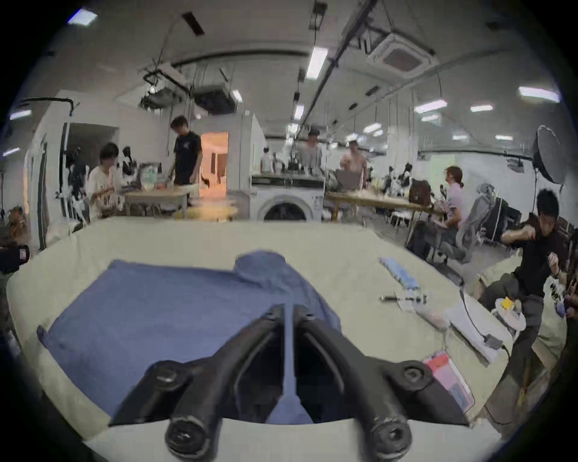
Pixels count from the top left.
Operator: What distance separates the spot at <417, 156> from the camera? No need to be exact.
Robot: Around 16 feet
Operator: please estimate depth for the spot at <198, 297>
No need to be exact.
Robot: Around 1 foot
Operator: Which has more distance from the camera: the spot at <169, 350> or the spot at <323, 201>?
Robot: The spot at <323, 201>
